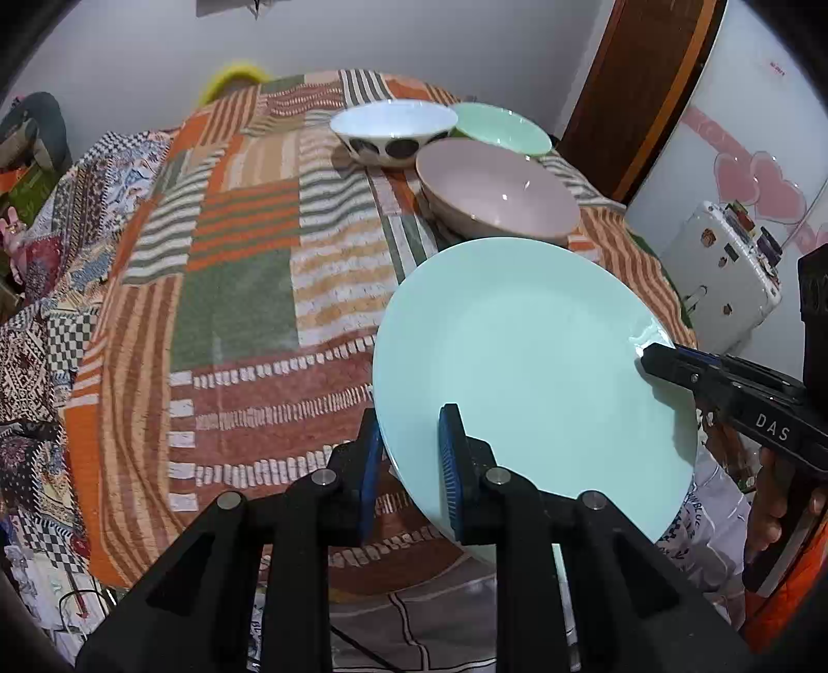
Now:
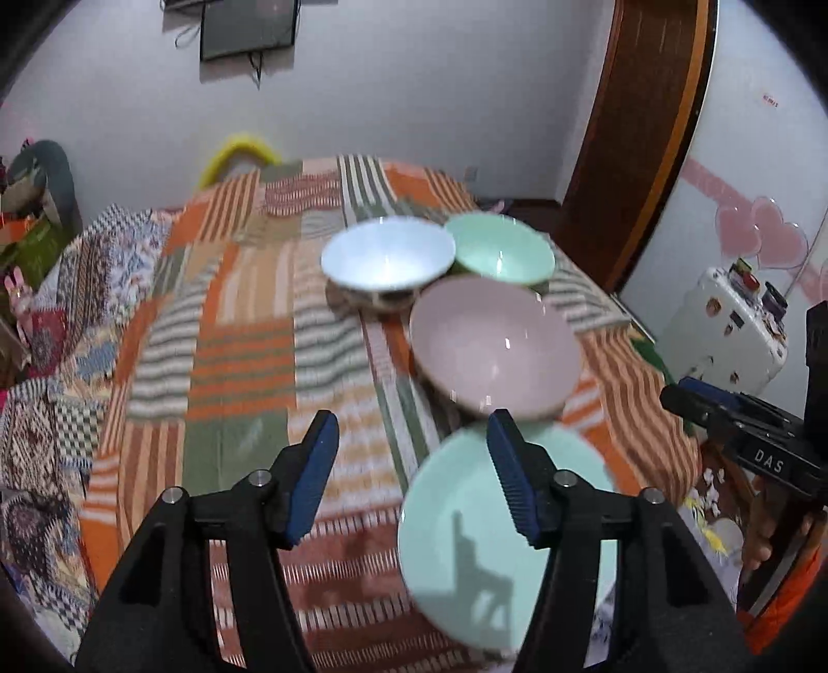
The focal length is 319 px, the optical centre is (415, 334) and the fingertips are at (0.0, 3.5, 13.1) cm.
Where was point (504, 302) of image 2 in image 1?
[504, 163]
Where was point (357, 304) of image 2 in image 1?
[362, 163]
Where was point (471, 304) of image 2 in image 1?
[474, 161]
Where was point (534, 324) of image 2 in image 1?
[534, 181]
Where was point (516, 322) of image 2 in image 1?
[516, 181]
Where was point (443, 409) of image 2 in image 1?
[446, 239]
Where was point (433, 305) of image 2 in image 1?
[438, 155]
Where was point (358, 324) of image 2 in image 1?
[364, 177]
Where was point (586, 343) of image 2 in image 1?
[583, 212]
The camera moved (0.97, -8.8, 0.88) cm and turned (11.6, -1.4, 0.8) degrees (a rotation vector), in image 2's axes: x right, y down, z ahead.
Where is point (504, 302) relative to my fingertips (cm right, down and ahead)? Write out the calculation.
Same point in image 1: (504, 163)
Lens distortion: too large to triangulate
Depth by eye ≈ 31.2 cm
Right of the camera ≈ 9.0 cm
Down from the camera ≈ -3.3 cm
From the fingertips = (right, down, depth) − fingertips = (9.0, -3.3, 31.2) − (0.0, 3.5, 13.1) = (9.0, -6.8, 18.1) cm
Would the fingertips close on that exact spot? no
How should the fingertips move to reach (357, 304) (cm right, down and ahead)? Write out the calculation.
Same point in image 1: (362, 163)
Lens distortion: too large to triangulate
Depth by eye ≈ 32.3 cm
Right of the camera ≈ -5.9 cm
Down from the camera ≈ -3.2 cm
From the fingertips = (right, down, depth) − fingertips = (-5.9, -3.2, 32.3) − (0.0, 3.5, 13.1) = (-5.9, -6.7, 19.2) cm
Would the fingertips close on that exact spot? no
